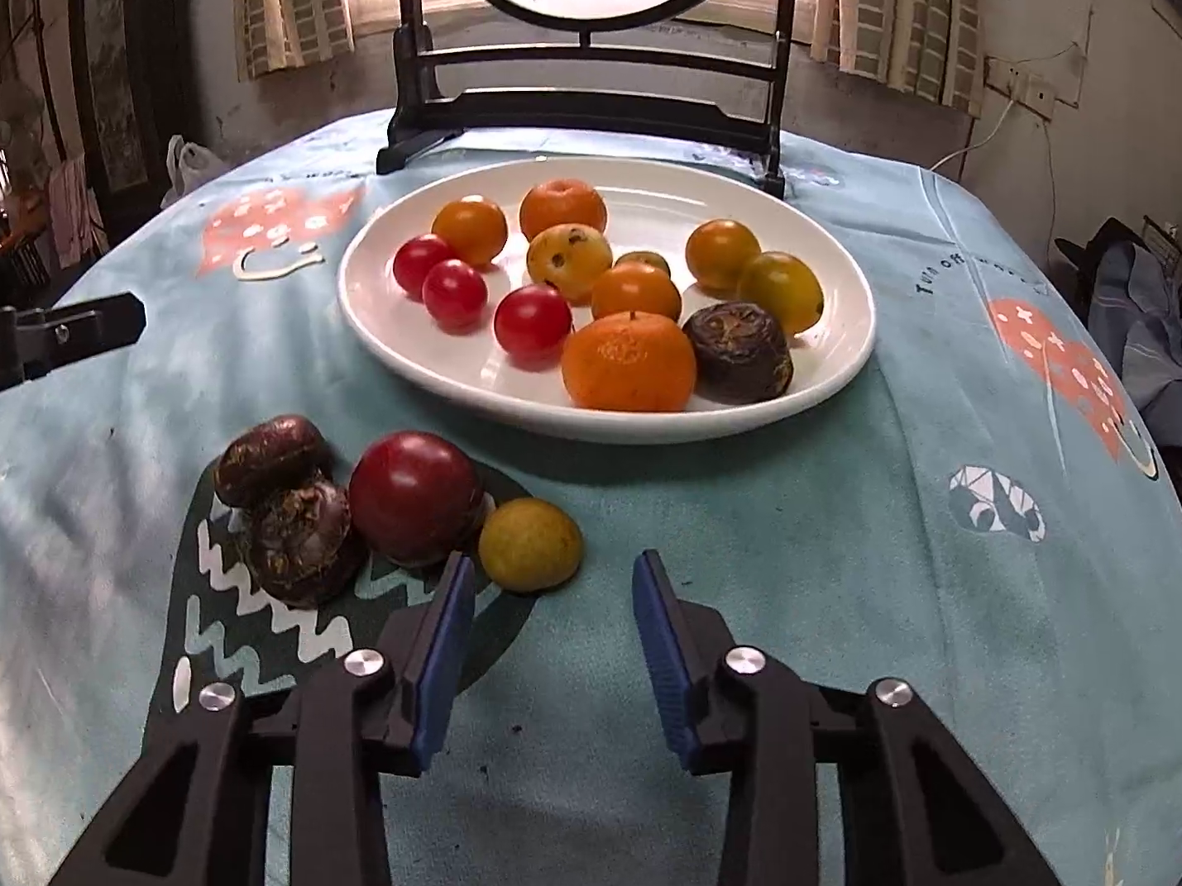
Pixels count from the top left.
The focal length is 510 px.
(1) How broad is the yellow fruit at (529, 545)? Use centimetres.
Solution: Somewhere near 2.9cm.
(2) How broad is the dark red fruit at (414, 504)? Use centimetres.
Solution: Somewhere near 3.9cm.
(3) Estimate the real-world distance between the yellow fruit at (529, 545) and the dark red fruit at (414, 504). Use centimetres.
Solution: The distance is about 3.2cm.
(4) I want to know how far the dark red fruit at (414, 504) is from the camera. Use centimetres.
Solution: Depth: 13.0cm.
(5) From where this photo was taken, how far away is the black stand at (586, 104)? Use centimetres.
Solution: Its depth is about 39.0cm.
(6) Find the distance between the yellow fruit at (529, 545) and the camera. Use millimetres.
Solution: About 132mm.
